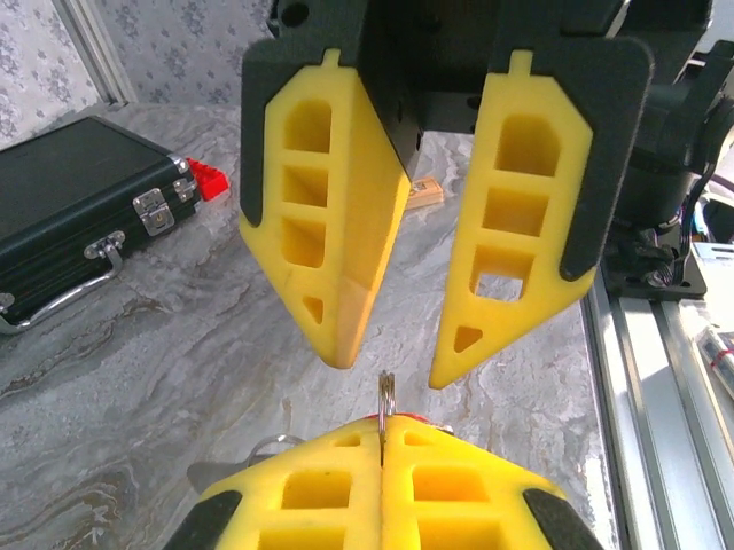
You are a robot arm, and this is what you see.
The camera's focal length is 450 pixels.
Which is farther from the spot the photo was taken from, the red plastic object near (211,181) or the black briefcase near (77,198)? The red plastic object
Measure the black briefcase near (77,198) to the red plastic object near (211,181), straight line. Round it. Approximately 13 centimetres
